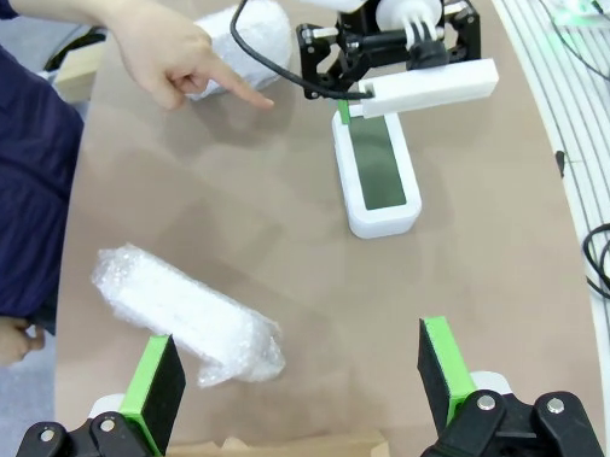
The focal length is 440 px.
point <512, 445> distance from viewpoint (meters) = 0.09
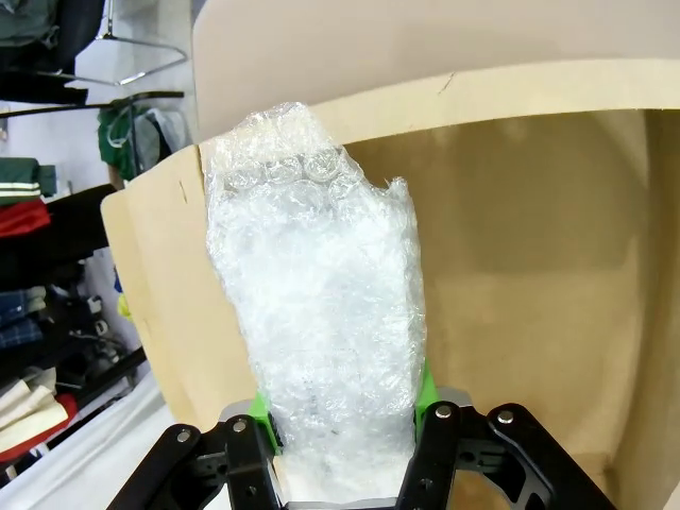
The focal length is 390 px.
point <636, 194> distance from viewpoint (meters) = 0.15
